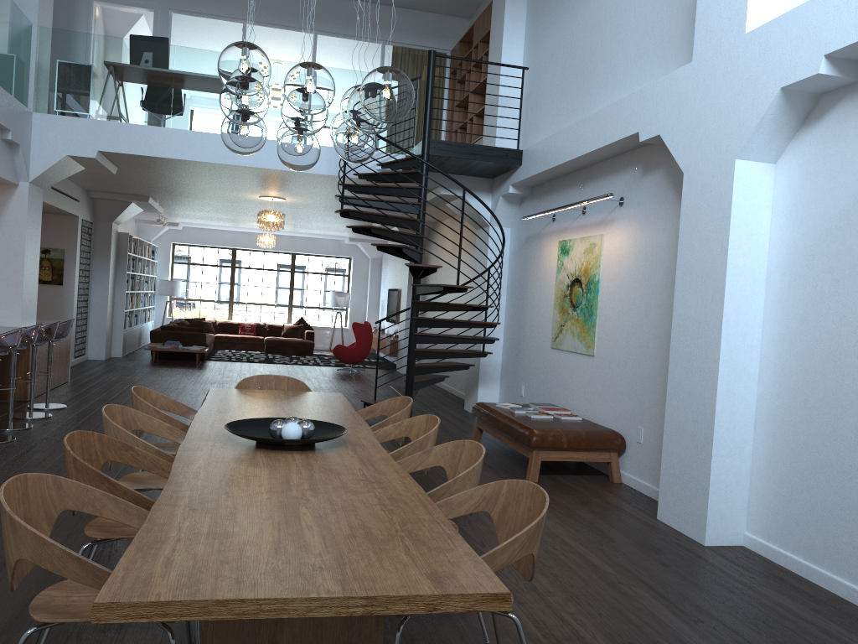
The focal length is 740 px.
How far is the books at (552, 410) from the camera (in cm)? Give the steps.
Opposite edges: (537, 409), (570, 411)
Physical size ≈ 33.8 cm
Apparent size = sqrt((570 - 537)^2 + (411 - 409)^2) = 33 px
Depth = focal length * physical size / apparent size = 740 * 33.8 / 33 = 757.9 cm
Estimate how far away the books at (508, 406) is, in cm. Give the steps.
Opposite edges: (496, 405), (522, 406)
Physical size ≈ 26.8 cm
Apparent size = sqrt((522 - 496)^2 + (406 - 405)^2) = 26 px
Depth = focal length * physical size / apparent size = 740 * 26.8 / 26 = 762.8 cm
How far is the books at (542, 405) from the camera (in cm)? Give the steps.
Opposite edges: (530, 405), (559, 406)
Physical size ≈ 30.8 cm
Apparent size = sqrt((559 - 530)^2 + (406 - 405)^2) = 29 px
Depth = focal length * physical size / apparent size = 740 * 30.8 / 29 = 785.9 cm
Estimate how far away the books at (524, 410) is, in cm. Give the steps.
Opposite edges: (511, 410), (538, 410)
Physical size ≈ 26.9 cm
Apparent size = 538 - 511 = 27 px
Depth = focal length * physical size / apparent size = 740 * 26.9 / 27 = 737.3 cm
